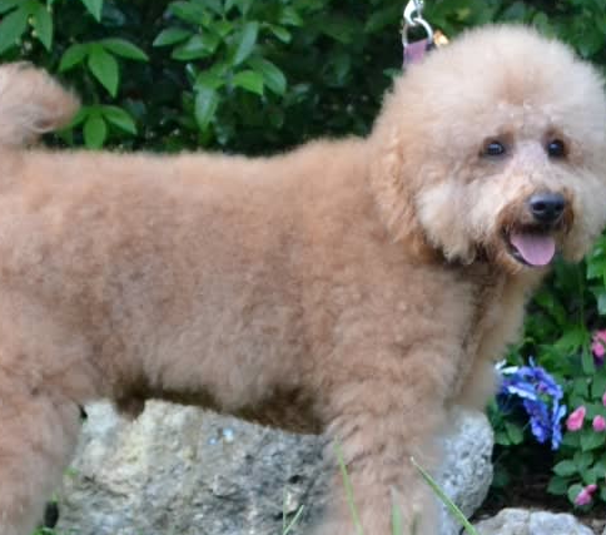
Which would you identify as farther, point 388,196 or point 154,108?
point 154,108

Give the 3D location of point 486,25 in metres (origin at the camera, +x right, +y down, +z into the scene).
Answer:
(0.54, -0.71, 4.47)

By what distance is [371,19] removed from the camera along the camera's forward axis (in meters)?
5.07

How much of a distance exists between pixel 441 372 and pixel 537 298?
5.66ft

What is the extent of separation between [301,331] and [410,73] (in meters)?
0.73

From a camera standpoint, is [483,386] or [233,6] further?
[233,6]

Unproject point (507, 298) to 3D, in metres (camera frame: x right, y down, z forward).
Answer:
(0.54, 0.08, 3.95)

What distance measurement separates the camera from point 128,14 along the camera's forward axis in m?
5.43

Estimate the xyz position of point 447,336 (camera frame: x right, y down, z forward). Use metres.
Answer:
(0.37, 0.17, 3.79)

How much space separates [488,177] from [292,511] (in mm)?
1607

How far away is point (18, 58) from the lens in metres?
5.12

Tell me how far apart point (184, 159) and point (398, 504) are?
1.07 m

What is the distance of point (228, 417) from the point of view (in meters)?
4.87

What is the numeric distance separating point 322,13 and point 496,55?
1437 mm

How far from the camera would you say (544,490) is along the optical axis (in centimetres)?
566

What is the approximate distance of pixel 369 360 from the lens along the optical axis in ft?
12.4

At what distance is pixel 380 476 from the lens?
3.77 m

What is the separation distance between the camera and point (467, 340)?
3903 millimetres

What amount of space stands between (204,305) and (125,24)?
1.89 m

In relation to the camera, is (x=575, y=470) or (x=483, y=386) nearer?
(x=483, y=386)

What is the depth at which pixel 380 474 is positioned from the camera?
377cm
